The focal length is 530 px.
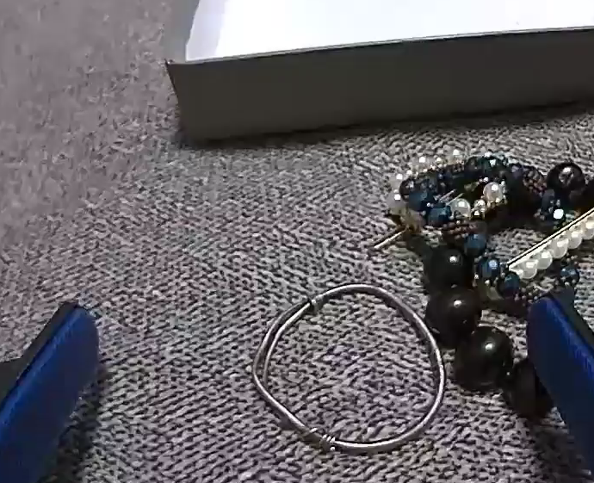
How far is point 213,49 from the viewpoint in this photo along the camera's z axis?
22.4cm

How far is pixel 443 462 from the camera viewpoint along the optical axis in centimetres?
11.1

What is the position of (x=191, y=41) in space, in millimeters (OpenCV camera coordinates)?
(-43, -79, 200)

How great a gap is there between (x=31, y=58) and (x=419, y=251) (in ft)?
0.745

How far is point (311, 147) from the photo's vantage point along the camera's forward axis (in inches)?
7.23

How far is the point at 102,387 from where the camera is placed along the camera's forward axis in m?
0.128

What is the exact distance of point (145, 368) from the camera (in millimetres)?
132

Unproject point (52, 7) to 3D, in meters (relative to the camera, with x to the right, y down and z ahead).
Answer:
(-0.156, -0.141, 0.284)

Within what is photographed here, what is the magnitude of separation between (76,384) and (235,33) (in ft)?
0.616

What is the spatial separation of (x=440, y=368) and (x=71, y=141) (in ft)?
0.542

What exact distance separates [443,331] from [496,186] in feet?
0.149

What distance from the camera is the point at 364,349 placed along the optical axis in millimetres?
133

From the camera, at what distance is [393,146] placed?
179 mm

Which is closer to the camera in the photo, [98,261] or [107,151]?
[98,261]

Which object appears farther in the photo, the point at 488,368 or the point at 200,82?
the point at 200,82

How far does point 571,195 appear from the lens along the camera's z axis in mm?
152

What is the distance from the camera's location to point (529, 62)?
16.2cm

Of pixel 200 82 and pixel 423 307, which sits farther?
pixel 200 82

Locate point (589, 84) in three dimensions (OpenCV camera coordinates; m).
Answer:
(0.109, -0.055, 0.169)

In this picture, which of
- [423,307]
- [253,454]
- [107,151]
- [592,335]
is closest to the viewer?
[592,335]

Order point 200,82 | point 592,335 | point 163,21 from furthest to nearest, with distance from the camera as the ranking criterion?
1. point 163,21
2. point 200,82
3. point 592,335

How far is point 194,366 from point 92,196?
3.12 inches

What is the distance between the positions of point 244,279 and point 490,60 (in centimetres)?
10.6
